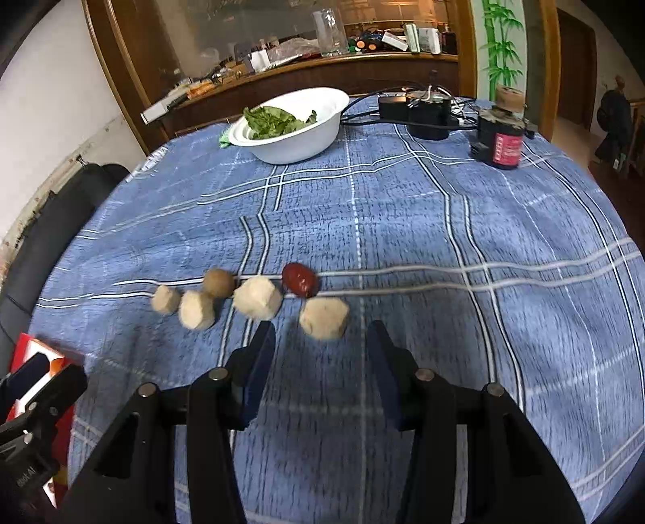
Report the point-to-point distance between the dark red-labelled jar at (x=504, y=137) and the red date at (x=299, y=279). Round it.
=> 24cm
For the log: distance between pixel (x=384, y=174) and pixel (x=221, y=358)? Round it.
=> 20cm
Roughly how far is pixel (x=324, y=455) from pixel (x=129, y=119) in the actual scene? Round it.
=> 148cm
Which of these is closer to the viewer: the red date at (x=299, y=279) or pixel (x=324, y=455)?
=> Pixel (x=324, y=455)
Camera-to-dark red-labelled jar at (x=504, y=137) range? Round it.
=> 17cm
